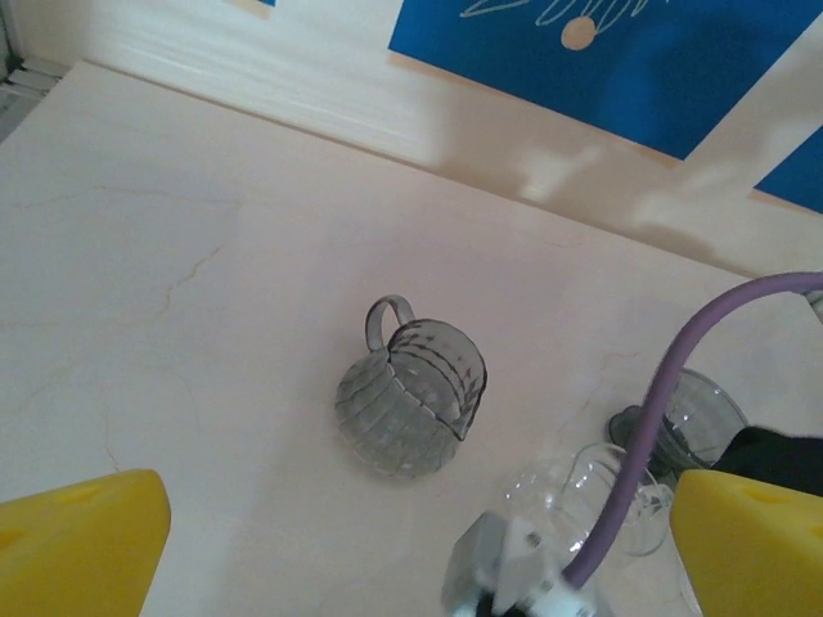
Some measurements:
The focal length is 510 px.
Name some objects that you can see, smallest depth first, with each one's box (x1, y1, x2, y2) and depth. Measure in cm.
gray glass pitcher: [336, 296, 487, 478]; 34.6 cm
clear glass cup: [504, 443, 674, 560]; 44.1 cm
blue poster: [390, 0, 823, 159]; 57.8 cm

